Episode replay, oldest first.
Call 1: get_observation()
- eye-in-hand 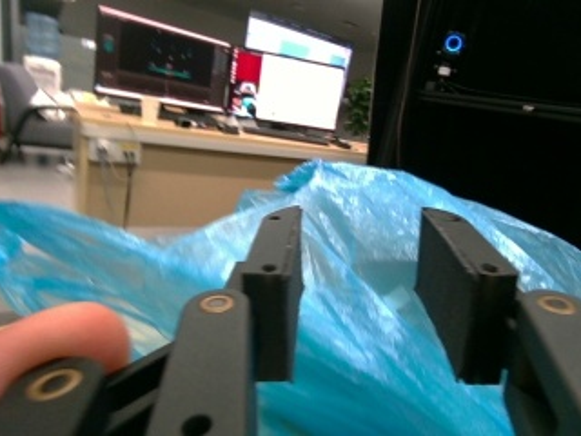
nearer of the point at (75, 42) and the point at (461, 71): The point at (461, 71)
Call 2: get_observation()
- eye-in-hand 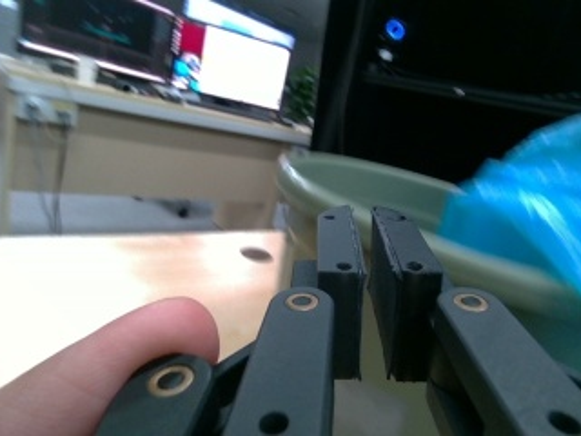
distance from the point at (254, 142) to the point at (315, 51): 4.6m
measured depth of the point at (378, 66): 1.6m
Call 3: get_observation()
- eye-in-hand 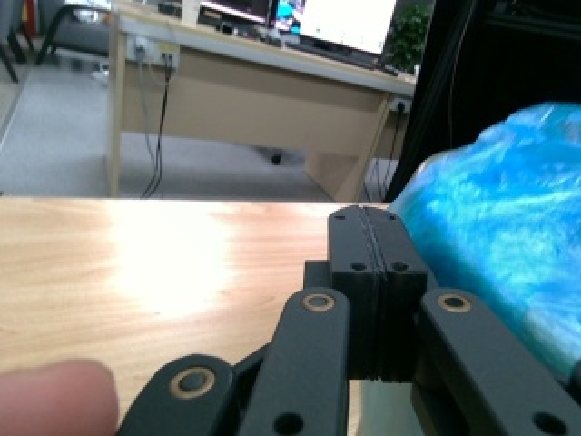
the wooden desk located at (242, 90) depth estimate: 1.6m
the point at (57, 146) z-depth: 2.1m
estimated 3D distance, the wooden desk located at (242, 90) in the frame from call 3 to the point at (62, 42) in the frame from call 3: 2.5m
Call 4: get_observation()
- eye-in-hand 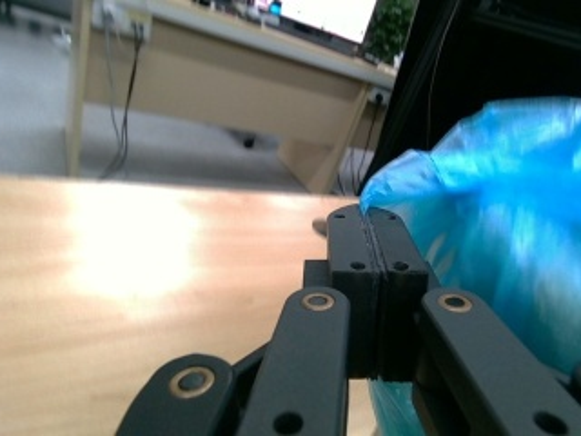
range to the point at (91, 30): 1.3m
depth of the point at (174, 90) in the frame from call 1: 2.0m
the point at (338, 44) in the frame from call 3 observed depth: 2.1m
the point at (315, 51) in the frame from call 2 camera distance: 6.0m
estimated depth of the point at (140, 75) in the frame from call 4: 1.5m
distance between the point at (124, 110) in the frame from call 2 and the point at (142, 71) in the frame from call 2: 0.5m
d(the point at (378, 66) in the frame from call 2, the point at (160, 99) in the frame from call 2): 0.9m
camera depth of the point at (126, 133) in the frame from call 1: 1.5m
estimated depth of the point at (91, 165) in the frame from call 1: 1.5m
